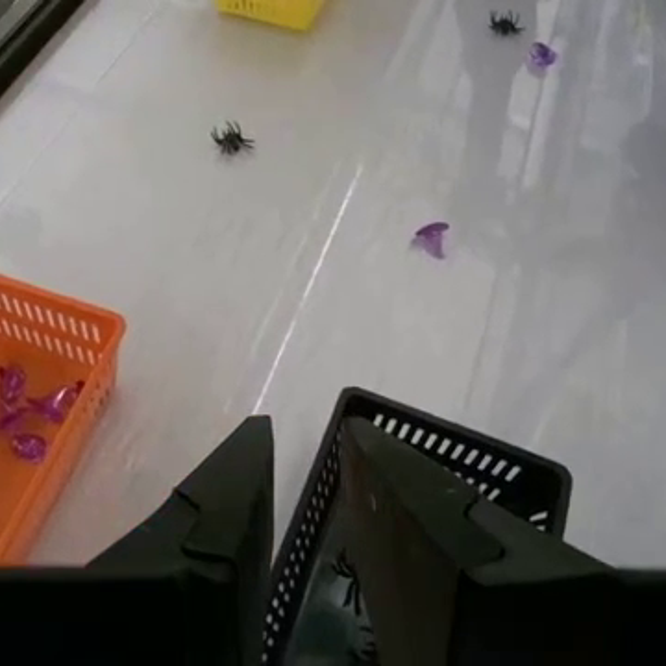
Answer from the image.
Q1. Suppose the small purple trinket at pixel [430, 234] gets carried past the black spider at pixel [230, 141] to its far side. Would it go right or left across the image?
A1. left

Q2. If a card slides sideways across the lens and the small purple trinket at pixel [430, 234] is still visible after the black spider at pixel [230, 141] is hidden, which side did the card come from, right or left?
A2. left

